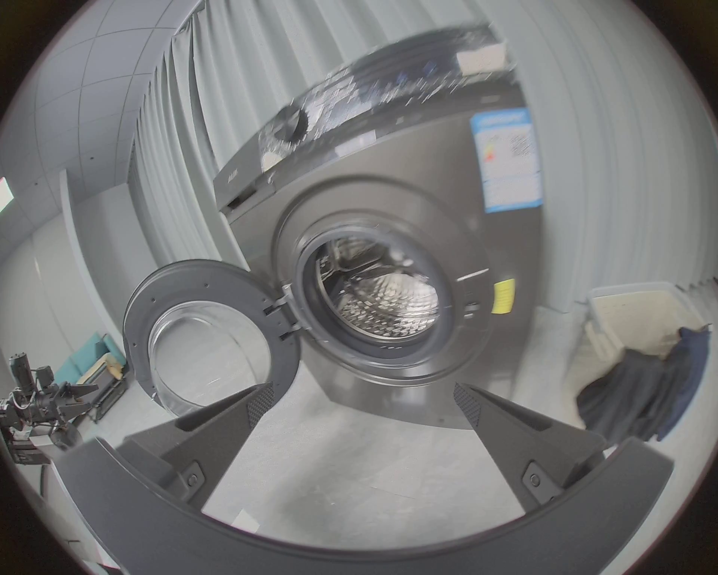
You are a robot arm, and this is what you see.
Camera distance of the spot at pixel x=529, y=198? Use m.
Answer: 0.165 meters.
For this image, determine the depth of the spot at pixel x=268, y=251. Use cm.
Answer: 39.0 centimeters.
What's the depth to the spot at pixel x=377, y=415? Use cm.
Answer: 57.1 centimeters.
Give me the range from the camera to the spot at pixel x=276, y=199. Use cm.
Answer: 30.9 centimeters.
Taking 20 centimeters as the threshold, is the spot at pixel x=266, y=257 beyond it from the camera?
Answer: Yes.
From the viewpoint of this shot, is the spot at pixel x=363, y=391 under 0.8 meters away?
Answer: Yes.
